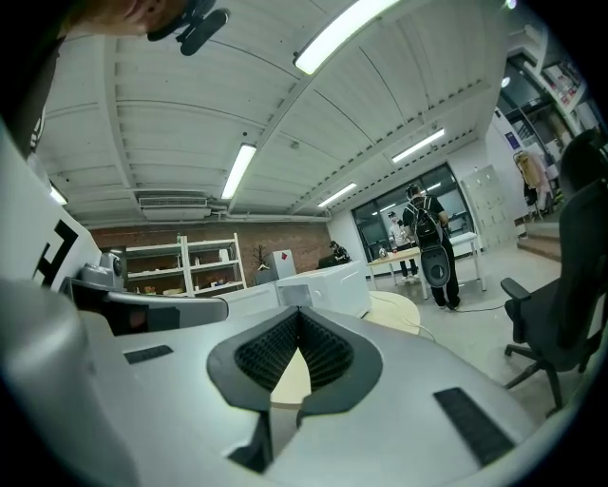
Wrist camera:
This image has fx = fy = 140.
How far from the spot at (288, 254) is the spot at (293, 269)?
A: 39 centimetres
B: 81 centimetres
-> A
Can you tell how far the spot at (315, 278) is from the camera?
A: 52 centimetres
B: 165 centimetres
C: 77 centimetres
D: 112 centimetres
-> A
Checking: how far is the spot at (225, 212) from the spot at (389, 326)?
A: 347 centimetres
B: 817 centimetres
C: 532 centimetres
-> A
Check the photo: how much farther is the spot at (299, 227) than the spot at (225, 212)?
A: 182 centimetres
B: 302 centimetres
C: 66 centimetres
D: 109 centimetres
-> A
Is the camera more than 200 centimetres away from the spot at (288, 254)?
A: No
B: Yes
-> B
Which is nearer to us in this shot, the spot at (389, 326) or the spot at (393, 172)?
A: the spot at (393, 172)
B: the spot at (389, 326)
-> B
